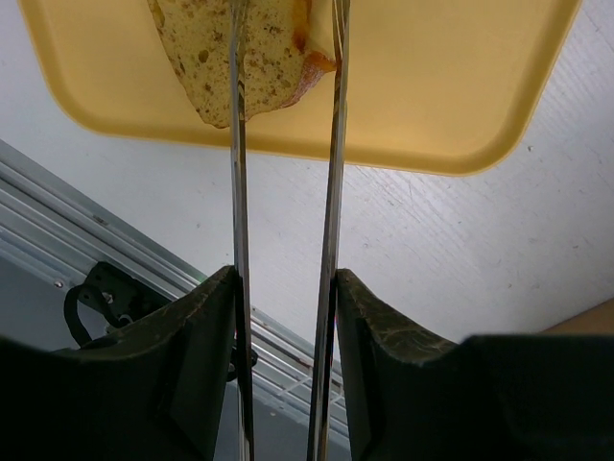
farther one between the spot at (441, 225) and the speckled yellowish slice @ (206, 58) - the spot at (441, 225)
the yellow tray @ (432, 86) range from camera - 8.9 in
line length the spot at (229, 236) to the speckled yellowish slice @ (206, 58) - 6.0 in
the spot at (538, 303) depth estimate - 12.5 in
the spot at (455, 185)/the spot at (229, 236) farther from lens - the spot at (229, 236)
